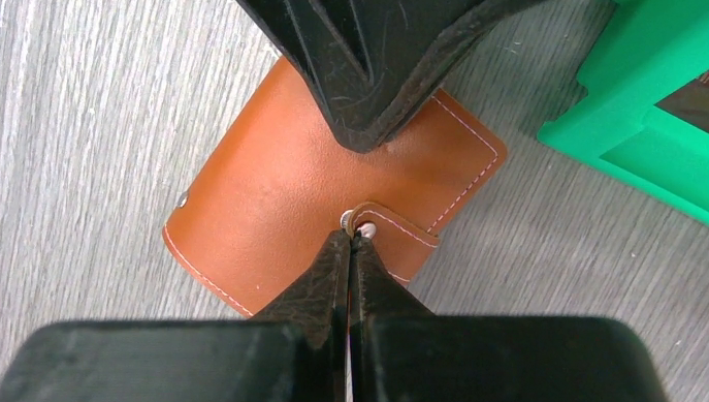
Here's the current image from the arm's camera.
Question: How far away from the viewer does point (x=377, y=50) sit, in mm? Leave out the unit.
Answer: 93

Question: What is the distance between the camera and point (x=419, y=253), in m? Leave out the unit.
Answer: 0.153

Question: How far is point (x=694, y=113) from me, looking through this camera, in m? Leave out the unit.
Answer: 0.140

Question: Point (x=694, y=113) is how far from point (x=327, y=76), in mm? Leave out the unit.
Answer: 119

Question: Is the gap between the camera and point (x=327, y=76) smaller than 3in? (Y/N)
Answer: N

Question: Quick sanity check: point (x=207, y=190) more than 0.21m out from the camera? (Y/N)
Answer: N

